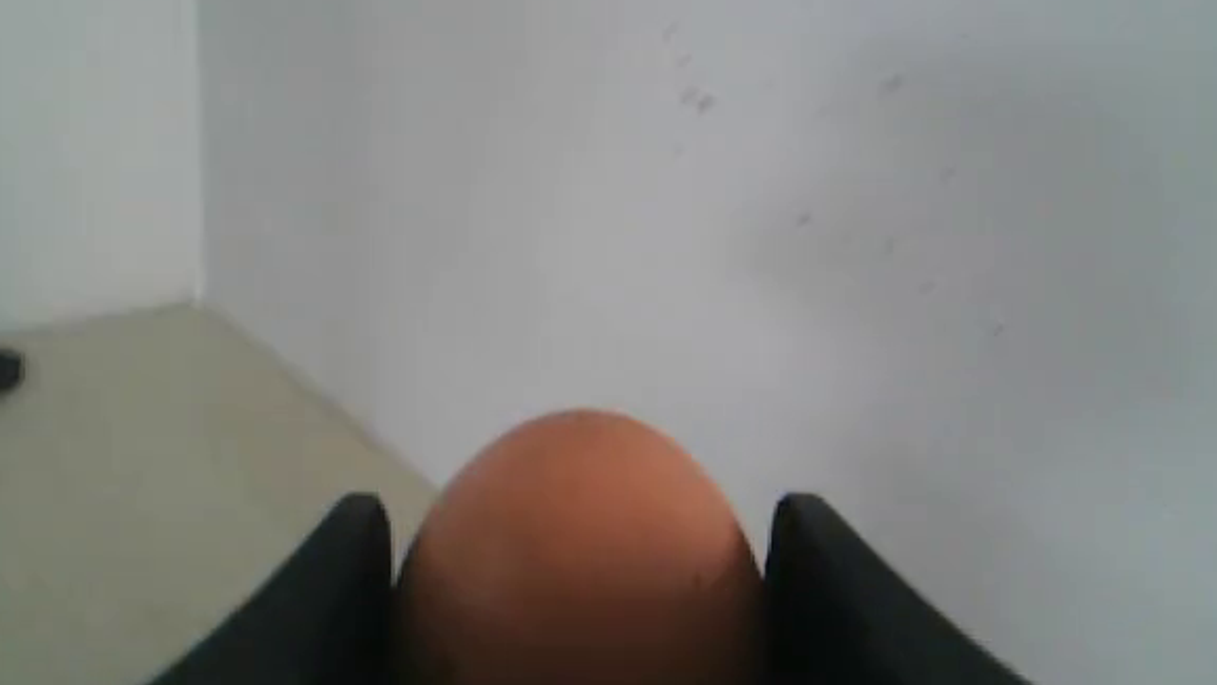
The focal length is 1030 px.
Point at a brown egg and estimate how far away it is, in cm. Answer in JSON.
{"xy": [579, 652], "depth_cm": 9.0}
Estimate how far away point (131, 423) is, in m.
0.739
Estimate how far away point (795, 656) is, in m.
0.106
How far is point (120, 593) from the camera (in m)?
0.573
